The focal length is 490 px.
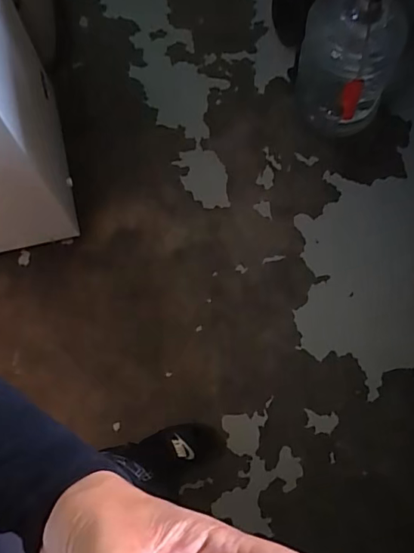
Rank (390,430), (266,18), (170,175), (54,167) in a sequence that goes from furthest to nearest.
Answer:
(266,18) > (170,175) > (54,167) > (390,430)

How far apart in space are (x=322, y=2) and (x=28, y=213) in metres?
1.048

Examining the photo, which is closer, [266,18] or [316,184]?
[316,184]

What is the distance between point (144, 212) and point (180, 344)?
447mm

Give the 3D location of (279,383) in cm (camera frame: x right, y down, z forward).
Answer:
(21.4, 31.2, 140.8)

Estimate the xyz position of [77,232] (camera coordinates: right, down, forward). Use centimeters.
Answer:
(-38.9, -12.9, 153.5)

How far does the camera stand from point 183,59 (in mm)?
1842

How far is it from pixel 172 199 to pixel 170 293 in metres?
0.318

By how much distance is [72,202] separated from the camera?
157.4cm

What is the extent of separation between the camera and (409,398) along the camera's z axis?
1369mm

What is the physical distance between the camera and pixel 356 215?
1596mm

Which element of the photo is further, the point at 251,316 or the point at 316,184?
the point at 316,184

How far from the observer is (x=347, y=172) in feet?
5.380

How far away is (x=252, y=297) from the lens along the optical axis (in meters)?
1.504

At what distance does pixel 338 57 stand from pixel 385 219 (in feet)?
1.647

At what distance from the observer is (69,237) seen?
1.516 metres

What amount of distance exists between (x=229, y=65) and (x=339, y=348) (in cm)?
109.5

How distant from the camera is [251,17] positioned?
190.6cm

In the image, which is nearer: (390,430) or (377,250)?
(390,430)

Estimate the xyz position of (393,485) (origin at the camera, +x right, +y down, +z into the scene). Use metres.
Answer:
(0.524, 0.587, 1.311)

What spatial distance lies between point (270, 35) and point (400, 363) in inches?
49.47

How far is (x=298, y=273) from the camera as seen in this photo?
1.524m

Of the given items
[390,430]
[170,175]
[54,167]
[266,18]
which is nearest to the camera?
[390,430]
